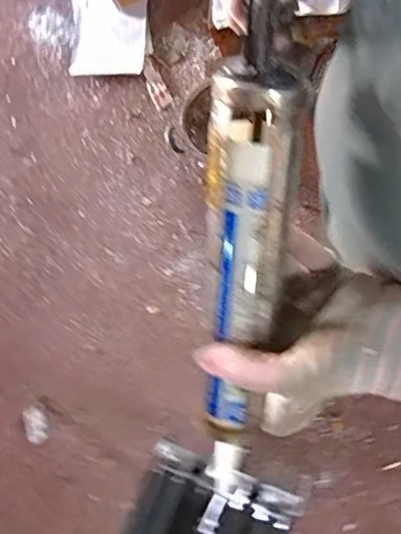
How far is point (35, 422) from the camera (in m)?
1.405
